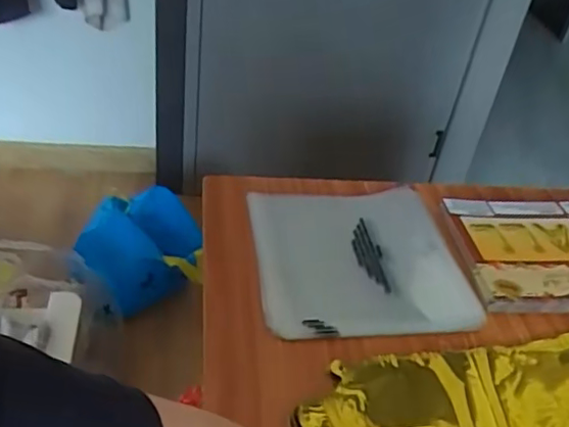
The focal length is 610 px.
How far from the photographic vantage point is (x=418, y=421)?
0.491 meters

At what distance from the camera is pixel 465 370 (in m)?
0.542

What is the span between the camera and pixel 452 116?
1803 mm

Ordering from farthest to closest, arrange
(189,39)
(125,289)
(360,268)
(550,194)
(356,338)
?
(189,39), (125,289), (550,194), (360,268), (356,338)

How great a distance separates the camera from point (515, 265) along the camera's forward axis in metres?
0.637

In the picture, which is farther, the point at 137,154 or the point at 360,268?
the point at 137,154

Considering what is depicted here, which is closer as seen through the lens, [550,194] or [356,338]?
[356,338]

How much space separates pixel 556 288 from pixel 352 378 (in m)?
0.249

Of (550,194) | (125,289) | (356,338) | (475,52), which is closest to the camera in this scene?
(356,338)

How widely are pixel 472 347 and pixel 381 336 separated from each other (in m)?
0.084

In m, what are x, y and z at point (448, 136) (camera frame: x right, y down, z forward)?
(0.500, -0.234, 1.847)

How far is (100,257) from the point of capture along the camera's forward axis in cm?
140.0

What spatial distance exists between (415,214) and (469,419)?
0.851 feet

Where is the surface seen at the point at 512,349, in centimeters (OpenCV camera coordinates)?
(21.2, 12.7, 56.5)

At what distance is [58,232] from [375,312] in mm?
1395

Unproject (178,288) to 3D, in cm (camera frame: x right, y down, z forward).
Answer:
(-24.3, 17.2, 138.9)

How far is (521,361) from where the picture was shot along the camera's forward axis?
55.6 centimetres

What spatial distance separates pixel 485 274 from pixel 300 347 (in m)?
0.210

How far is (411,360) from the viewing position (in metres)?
0.539

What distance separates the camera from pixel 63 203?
69.03 inches

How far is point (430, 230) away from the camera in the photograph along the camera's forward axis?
69.5 cm

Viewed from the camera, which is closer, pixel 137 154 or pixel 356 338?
pixel 356 338

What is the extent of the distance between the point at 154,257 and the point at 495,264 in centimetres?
90.5
